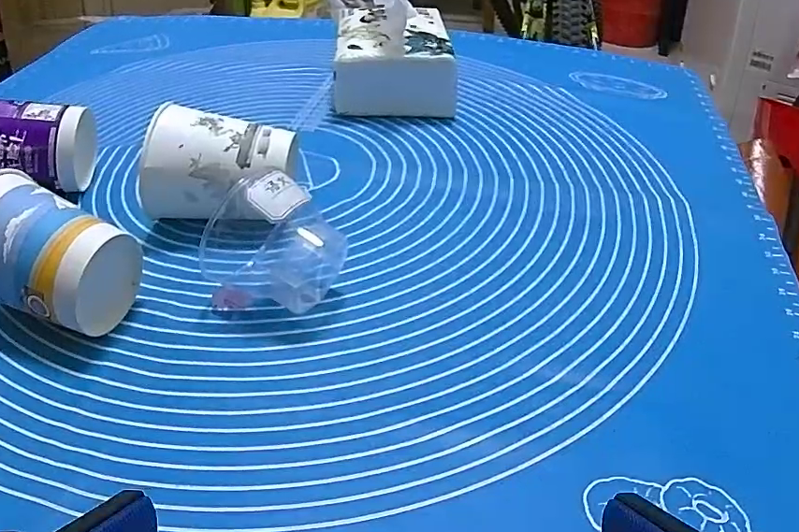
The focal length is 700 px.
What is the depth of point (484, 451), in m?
0.273
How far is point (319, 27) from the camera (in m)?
0.690
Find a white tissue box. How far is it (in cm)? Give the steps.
Pixel: (373, 83)
Endpoints: (334, 61), (455, 63)
Span in pixels = √((455 − 334)² + (63 − 61)²) = 121 px
True span ≈ 8.7 cm
Depth = focal length × true span / span in pixels = 700 × 8.7 / 121 = 50.3 cm
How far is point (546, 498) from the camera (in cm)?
25.7
